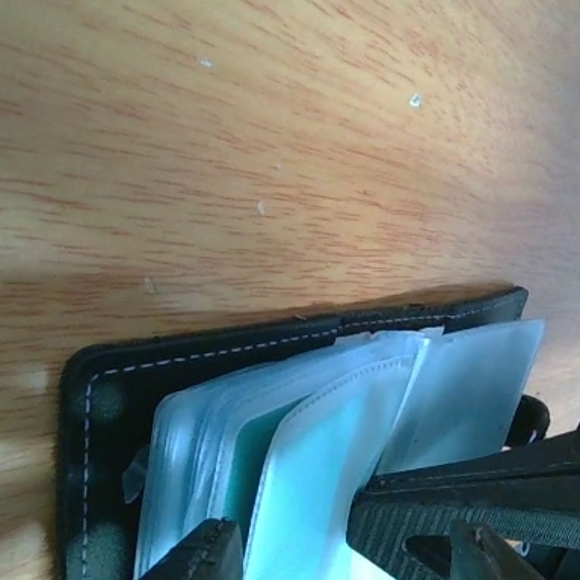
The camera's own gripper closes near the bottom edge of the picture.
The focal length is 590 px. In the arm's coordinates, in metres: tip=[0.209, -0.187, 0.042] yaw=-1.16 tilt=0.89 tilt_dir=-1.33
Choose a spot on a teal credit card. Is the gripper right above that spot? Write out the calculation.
Teal credit card: at (301, 514)
Going straight down, the gripper lands at: (256, 489)
Error right in the image ≈ 0.012 m
Error up in the image ≈ -0.018 m
Image right, in the arm's axes = (cos(yaw), sin(yaw)) = (cos(-1.16), sin(-1.16)) = (0.399, -0.917)
Image up, in the arm's axes = (-sin(yaw), cos(yaw)) = (0.917, 0.399)
Move = error right × image right + error up × image up = 0.012 × (0.399, -0.917) + (-0.018) × (0.917, 0.399) = (-0.012, -0.018) m
Goal = tip + move = (0.209, -0.187) + (-0.012, -0.018) = (0.197, -0.205) m
Length of the move = √((-0.012)² + (-0.018)²) = 0.022 m
Lined up (within 0.02 m)? 0.022 ≥ 0.02, so no
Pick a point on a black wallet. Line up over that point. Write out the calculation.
Black wallet: at (89, 438)
Going straight down, the gripper lands at: (256, 489)
Error right in the image ≈ -0.022 m
Error up in the image ≈ 0.020 m
Image right, in the arm's axes = (cos(yaw), sin(yaw)) = (cos(-1.16), sin(-1.16)) = (0.399, -0.917)
Image up, in the arm's axes = (-sin(yaw), cos(yaw)) = (0.917, 0.399)
Move = error right × image right + error up × image up = -0.022 × (0.399, -0.917) + 0.020 × (0.917, 0.399) = (0.010, 0.028) m
Goal = tip + move = (0.209, -0.187) + (0.010, 0.028) = (0.219, -0.159) m
Length of the move = √(0.010² + 0.028²) = 0.030 m
Already lined up (within 0.02 m)? 0.030 ≥ 0.02, so no
